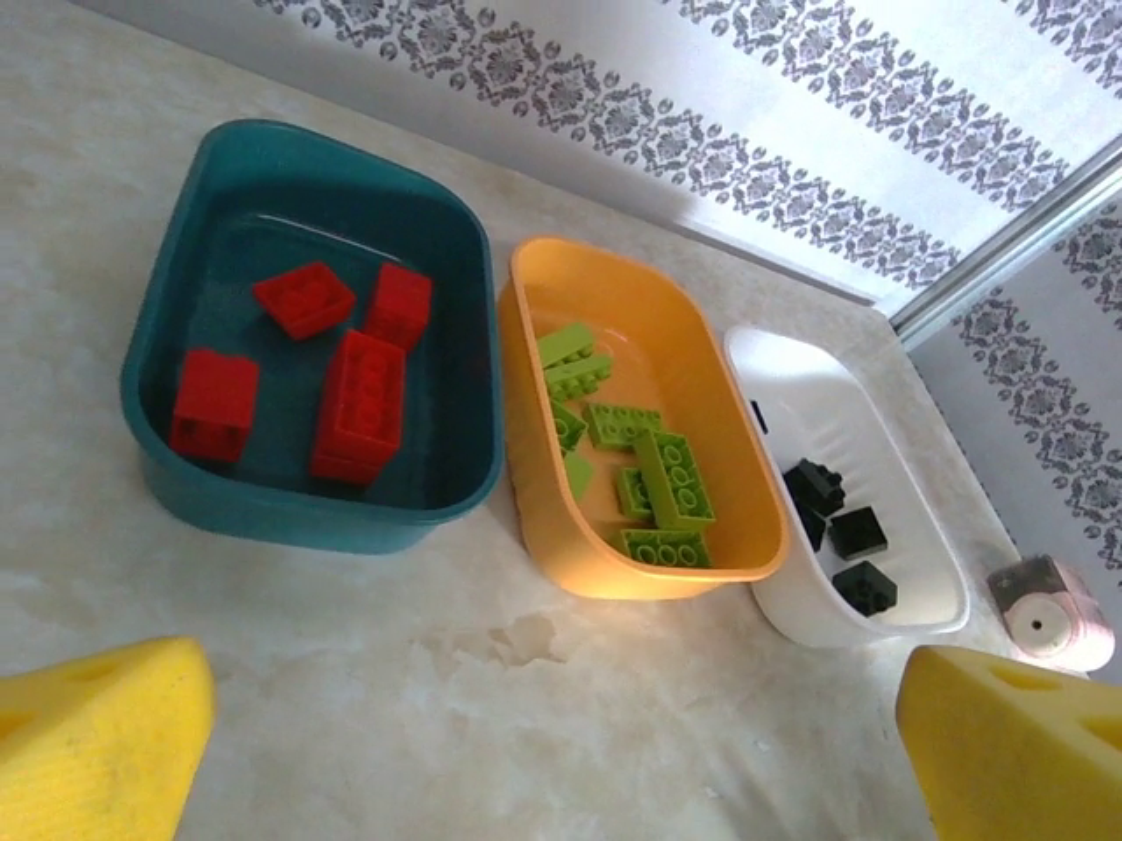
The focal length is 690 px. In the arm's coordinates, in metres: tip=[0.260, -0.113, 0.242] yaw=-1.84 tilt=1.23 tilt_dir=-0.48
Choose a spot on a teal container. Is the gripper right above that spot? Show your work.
Teal container: at (265, 148)
Spot straight below the gripper: below the picture
Offset right in the picture ≈ -0.094 m
Offset up in the picture ≈ 0.337 m
Picture right, in the arm's axes = (cos(yaw), sin(yaw)) = (cos(-1.84), sin(-1.84)) = (-0.266, -0.964)
Picture up, in the arm's axes = (-sin(yaw), cos(yaw)) = (0.964, -0.266)
Move = offset right × picture right + offset up × picture up = -0.094 × (-0.266, -0.964) + 0.337 × (0.964, -0.266) = (0.350, 0.001) m
Target = tip + move = (0.260, -0.113) + (0.350, 0.001) = (0.610, -0.112) m
Length of the move = √(0.350² + 0.001²) = 0.350 m
Lined up (within 0.02 m)? 0.350 ≥ 0.02, so no
